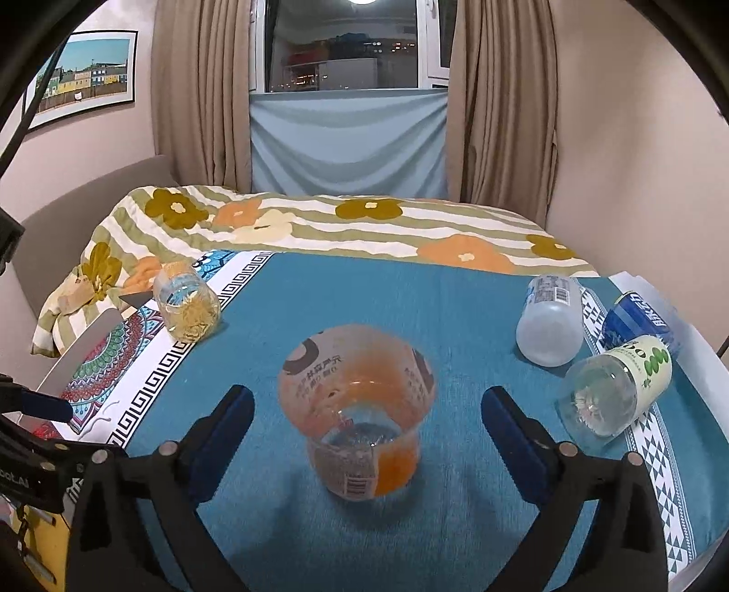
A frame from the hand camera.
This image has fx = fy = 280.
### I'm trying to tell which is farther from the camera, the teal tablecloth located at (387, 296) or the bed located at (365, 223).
bed

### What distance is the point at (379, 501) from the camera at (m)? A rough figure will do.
0.13

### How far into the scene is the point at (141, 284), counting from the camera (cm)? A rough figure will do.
68

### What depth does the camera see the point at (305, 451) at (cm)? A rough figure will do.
16

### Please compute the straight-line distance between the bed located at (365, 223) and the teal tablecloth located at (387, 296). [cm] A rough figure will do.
69

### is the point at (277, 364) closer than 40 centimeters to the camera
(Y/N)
Y

